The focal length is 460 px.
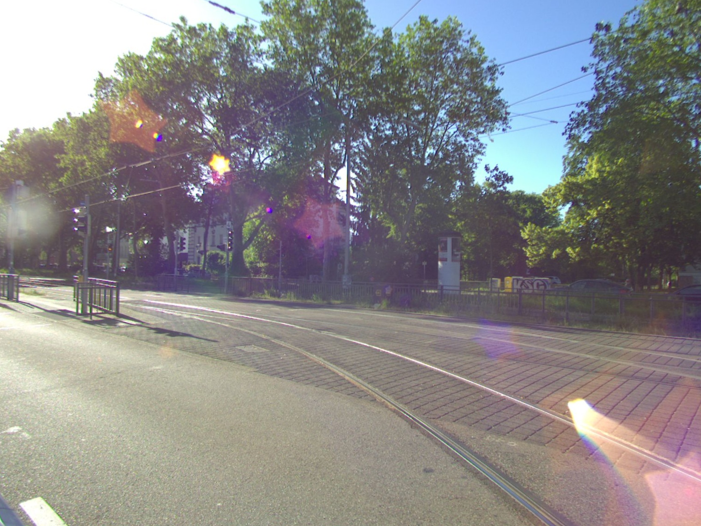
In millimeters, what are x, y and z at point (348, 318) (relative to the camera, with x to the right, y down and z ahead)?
(-73, 1632, 14167)

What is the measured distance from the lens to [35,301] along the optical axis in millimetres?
18013

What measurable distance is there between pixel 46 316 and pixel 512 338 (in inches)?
498

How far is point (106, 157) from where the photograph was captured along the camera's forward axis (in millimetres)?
39096

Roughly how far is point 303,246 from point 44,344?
49.1 metres

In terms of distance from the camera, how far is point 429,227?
4956cm

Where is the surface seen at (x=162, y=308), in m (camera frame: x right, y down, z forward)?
(-6.71, 1.56, 16.46)

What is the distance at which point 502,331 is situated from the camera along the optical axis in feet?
37.5

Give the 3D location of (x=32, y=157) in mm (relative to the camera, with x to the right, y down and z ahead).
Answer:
(-33289, -10803, 48230)

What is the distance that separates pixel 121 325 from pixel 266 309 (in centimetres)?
589

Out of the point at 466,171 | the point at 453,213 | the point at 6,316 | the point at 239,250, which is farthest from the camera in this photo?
the point at 453,213

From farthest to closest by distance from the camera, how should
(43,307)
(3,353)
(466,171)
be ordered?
(466,171)
(43,307)
(3,353)

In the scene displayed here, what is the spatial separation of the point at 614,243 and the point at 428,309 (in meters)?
25.9

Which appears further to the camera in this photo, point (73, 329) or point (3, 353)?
point (73, 329)

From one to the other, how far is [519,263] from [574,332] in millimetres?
65826

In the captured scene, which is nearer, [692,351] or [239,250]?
[692,351]

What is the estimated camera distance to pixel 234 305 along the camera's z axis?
18.5 meters

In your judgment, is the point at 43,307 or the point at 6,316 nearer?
the point at 6,316

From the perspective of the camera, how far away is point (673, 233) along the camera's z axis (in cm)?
3771

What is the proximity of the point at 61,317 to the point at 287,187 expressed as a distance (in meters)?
19.6

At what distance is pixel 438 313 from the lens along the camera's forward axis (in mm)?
15117

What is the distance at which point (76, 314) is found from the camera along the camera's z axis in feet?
45.5

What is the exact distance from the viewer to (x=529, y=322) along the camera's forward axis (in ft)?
42.6
